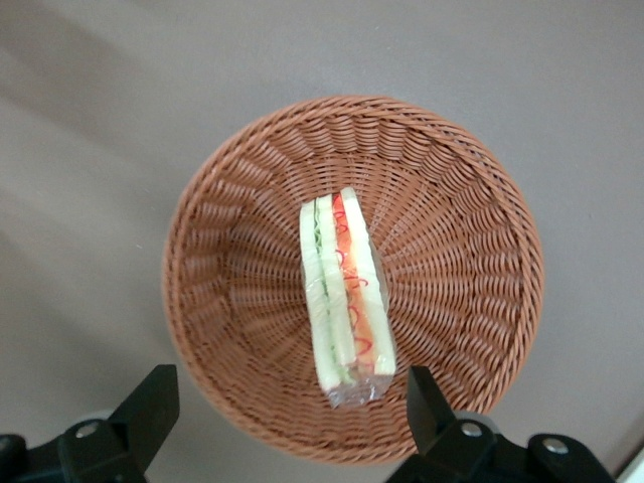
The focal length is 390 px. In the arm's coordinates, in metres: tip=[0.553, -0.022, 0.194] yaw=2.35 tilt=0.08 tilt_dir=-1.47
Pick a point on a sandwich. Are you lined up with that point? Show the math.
Sandwich: pixel (345, 292)
Going straight down, the gripper lands at: (314, 311)
Gap right in the image ≈ 0.021 m
Gap up in the image ≈ 0.011 m
Image right, in the arm's axes = (cos(yaw), sin(yaw)) = (cos(2.35), sin(2.35)) = (-0.703, 0.711)
Image up, in the arm's axes = (-sin(yaw), cos(yaw)) = (-0.711, -0.703)
Move = gap right × image right + gap up × image up = 0.021 × (-0.703, 0.711) + 0.011 × (-0.711, -0.703) = (-0.023, 0.007) m
Target = tip + move = (0.553, -0.022) + (-0.023, 0.007) = (0.530, -0.015) m
Distance to move = √((-0.023)² + 0.007²) = 0.024 m
Lined up (within 0.02 m)? 0.024 ≥ 0.02, so no
